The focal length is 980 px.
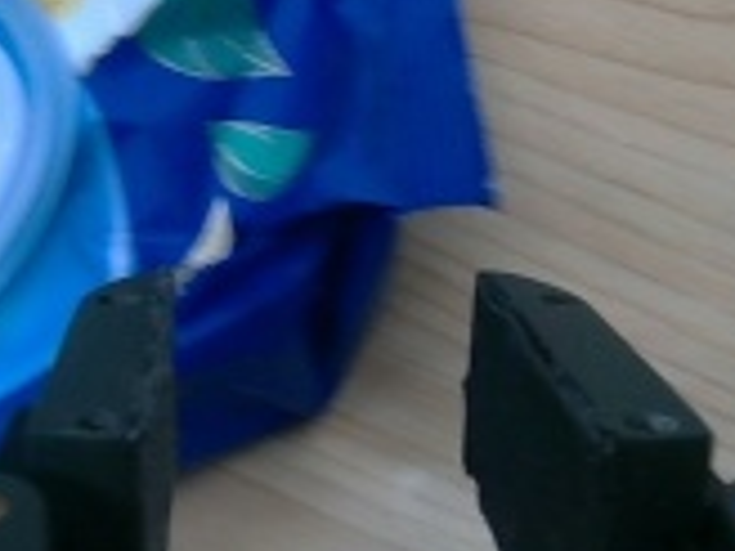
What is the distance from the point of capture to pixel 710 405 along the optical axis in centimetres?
14.7

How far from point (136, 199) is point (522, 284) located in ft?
0.238

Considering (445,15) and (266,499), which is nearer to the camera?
(266,499)

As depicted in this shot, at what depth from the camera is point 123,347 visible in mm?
83

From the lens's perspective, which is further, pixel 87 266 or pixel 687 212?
pixel 687 212

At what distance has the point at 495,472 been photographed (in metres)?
0.096

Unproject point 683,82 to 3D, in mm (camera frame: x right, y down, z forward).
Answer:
(55, -34, 181)

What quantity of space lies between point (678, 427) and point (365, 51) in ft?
0.333

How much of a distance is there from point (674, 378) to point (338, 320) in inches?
1.97

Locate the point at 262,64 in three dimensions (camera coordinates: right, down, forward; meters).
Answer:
(-0.018, -0.035, 0.161)

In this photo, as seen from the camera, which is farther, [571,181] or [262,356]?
[571,181]

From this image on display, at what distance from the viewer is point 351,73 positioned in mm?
158

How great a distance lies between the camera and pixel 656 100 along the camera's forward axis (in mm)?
179

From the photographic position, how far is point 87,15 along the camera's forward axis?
0.525ft

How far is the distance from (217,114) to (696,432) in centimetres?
10.2

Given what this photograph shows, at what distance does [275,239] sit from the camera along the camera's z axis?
14.4 centimetres

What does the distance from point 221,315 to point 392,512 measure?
0.128ft

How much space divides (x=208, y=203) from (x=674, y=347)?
73mm

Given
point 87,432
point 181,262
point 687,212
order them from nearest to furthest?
1. point 87,432
2. point 181,262
3. point 687,212

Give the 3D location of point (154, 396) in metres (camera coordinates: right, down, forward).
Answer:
(-0.017, 0.010, 0.077)

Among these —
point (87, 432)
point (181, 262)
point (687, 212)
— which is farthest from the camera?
point (687, 212)

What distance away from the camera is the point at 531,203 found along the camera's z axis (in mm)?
170

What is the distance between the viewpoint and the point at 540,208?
0.170 m
